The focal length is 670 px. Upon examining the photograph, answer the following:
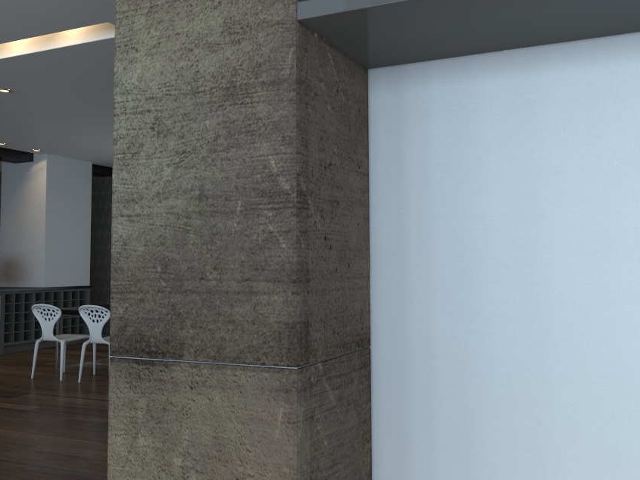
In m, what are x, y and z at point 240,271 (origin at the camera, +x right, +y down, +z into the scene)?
(-0.17, 0.07, 1.47)

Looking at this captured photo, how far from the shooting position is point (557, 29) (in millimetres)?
1482

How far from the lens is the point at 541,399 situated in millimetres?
1569

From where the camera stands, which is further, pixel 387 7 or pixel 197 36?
pixel 197 36

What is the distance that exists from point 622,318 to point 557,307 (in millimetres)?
144

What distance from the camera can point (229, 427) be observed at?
57.7 inches

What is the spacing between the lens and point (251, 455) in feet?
4.72

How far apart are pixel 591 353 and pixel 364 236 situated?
61 centimetres

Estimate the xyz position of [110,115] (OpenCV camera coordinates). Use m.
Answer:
(-2.45, -1.46, 7.89)

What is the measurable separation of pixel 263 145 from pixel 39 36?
16.0 ft

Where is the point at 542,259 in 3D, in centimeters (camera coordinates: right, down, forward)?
(53, 5, 158)

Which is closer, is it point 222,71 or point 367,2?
point 367,2

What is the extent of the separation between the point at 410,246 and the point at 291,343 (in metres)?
0.47

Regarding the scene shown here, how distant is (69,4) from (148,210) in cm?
359

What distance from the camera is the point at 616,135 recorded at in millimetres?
1513

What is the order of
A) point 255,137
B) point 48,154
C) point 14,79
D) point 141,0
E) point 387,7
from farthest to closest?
1. point 48,154
2. point 14,79
3. point 141,0
4. point 255,137
5. point 387,7

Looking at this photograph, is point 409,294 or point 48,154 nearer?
point 409,294

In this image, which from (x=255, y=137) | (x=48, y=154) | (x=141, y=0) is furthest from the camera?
(x=48, y=154)

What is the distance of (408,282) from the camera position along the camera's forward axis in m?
1.72

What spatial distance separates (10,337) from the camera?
10030mm

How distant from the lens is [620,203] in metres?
1.50

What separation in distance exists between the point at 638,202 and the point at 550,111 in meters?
0.29

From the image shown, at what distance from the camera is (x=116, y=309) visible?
1.62 m
